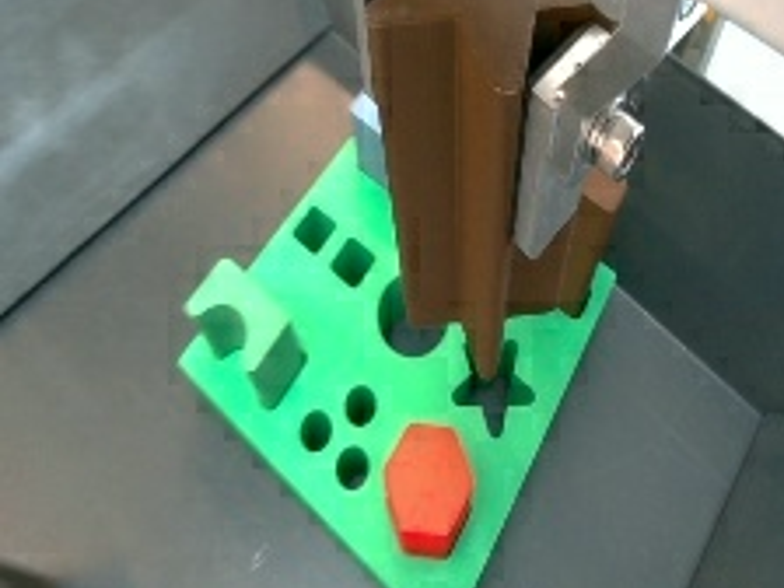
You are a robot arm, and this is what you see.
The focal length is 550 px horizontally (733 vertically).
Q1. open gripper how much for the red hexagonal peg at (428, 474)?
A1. 46 mm.

